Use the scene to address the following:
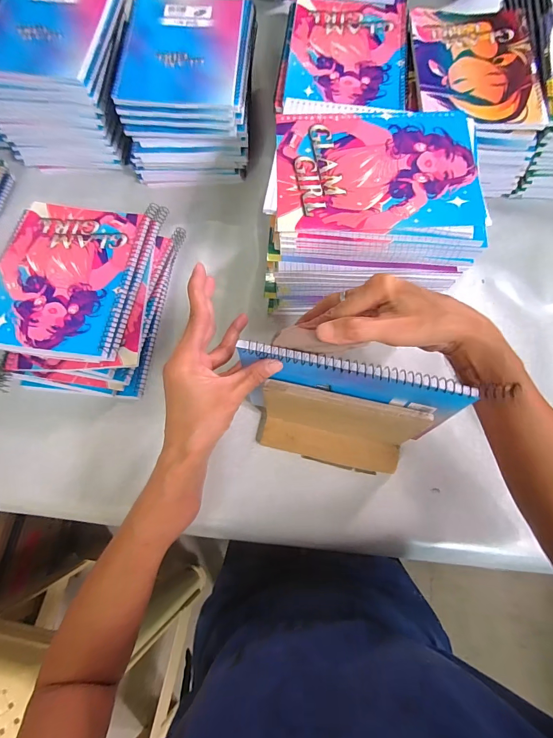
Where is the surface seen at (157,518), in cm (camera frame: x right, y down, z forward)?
(-9.6, 12.3, 28.1)

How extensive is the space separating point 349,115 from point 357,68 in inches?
5.72

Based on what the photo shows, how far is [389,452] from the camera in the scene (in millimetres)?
400

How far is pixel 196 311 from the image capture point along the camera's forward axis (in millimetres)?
287

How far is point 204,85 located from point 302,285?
0.961 ft

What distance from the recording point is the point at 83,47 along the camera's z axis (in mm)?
500

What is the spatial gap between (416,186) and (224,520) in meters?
0.402

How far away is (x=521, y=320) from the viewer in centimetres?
46.6

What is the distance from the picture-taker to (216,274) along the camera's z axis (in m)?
0.504

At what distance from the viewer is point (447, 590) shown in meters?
1.015

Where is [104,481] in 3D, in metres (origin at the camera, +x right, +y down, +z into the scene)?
(-0.201, 0.137, 0.413)

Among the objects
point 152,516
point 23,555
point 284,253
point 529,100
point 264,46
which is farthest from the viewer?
point 23,555

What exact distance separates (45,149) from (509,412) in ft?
2.315

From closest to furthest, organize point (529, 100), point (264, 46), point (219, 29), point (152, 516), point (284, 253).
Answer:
point (152, 516), point (284, 253), point (529, 100), point (219, 29), point (264, 46)

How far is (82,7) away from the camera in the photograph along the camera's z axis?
0.524 meters

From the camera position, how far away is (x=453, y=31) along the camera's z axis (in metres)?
0.490

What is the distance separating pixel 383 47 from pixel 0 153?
0.561 m

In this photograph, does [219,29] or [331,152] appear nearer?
[331,152]

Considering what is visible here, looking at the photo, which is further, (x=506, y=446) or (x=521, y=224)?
(x=521, y=224)

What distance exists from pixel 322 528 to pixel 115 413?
0.928ft

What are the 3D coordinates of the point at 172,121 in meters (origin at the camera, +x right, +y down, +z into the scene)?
(-0.132, -0.315, 0.480)

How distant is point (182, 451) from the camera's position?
27.4 centimetres

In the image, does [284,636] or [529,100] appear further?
[529,100]
